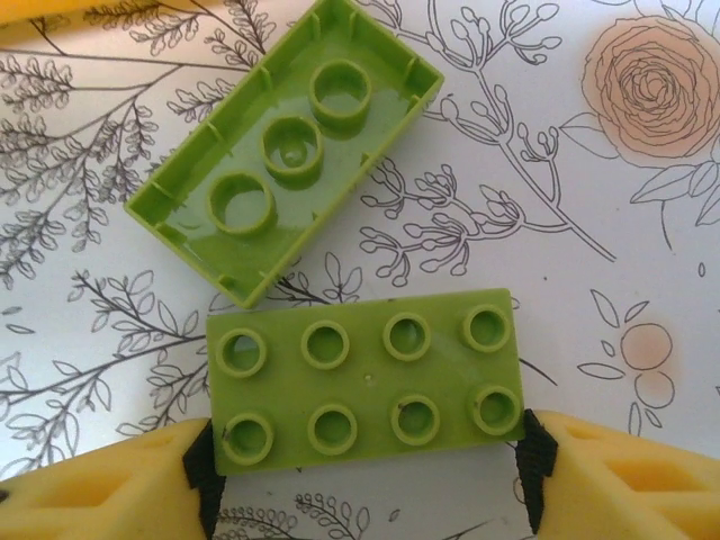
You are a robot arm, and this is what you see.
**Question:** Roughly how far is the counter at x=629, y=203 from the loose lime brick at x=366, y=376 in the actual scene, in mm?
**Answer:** 77 mm

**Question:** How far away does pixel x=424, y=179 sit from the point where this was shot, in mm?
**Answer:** 104 mm

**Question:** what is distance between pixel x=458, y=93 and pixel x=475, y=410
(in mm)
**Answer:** 73 mm

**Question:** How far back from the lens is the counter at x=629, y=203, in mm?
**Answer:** 107 mm

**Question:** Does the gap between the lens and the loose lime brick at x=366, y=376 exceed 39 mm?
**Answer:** yep

